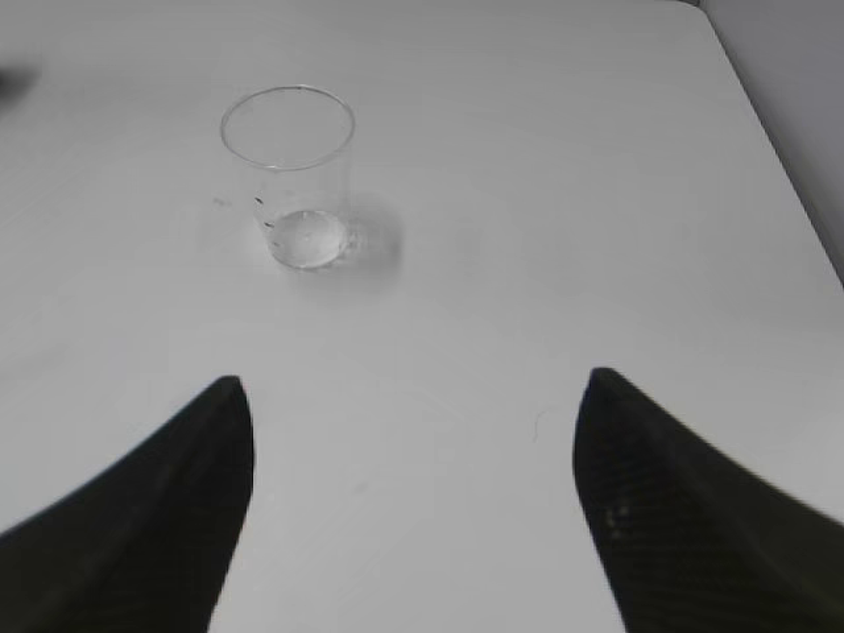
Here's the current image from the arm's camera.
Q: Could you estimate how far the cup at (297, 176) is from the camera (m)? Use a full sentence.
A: The distance from the camera to the cup at (297, 176) comes out to 0.332 m.
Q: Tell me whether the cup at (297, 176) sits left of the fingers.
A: Yes.
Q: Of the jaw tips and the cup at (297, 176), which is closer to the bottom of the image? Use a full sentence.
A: The jaw tips are closer to the bottom edge than the cup at (297, 176).
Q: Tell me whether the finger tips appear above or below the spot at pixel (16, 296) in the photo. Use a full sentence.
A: In the photo, the finger tips are below the spot at pixel (16, 296).
